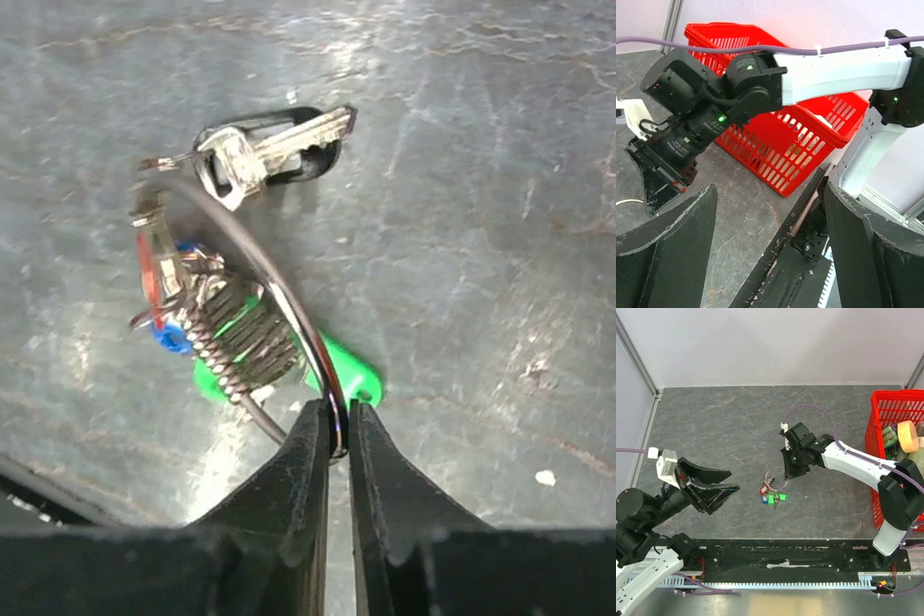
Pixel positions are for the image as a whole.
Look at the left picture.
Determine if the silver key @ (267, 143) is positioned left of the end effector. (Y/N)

Y

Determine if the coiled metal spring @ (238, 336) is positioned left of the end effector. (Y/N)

Y

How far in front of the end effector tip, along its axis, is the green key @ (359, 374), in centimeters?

About 5.0 cm

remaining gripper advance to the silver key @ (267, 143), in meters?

About 0.086 m

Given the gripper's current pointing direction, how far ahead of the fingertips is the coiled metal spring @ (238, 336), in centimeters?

About 4.5 cm

